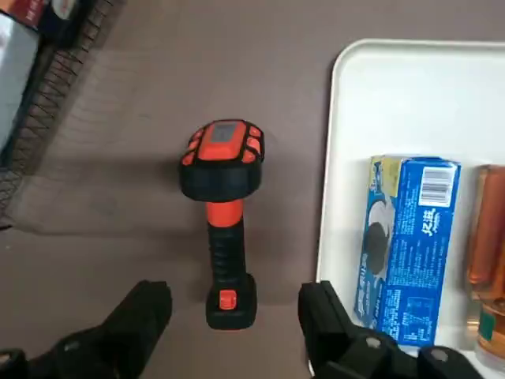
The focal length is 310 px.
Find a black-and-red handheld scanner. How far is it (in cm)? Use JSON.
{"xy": [219, 167], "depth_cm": 23.1}
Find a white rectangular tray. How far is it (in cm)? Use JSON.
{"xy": [427, 98], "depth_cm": 30.1}
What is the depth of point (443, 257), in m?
0.266
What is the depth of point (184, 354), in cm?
36.3
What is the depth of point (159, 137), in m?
0.325
